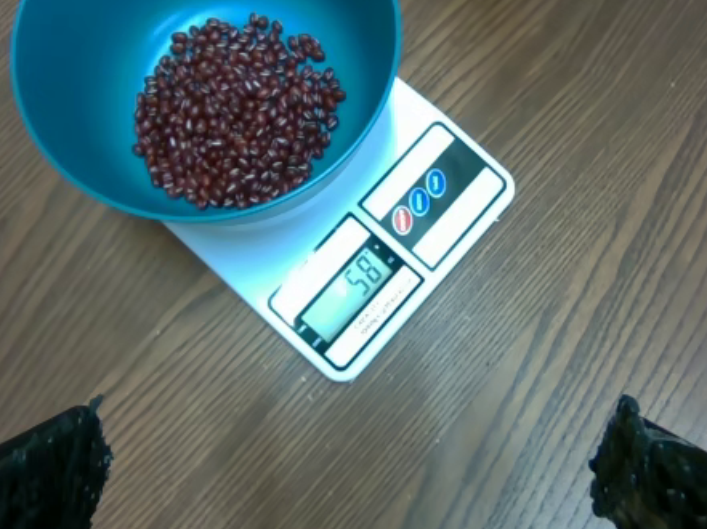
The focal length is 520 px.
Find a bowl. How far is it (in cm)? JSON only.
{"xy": [100, 12], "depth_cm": 25.8}
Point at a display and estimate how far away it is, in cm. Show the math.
Pixel: (364, 274)
Edges: (315, 330), (379, 258)
Size in pixels = √((379 - 315)² + (330 - 258)²) = 96 px
Actual size ≈ 5.2 cm
Distance = focal length · actual size / size in pixels = 520 · 5.2 / 96 = 28.2 cm
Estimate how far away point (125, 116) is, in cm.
27.6
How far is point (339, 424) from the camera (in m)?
0.285
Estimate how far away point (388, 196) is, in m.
0.290
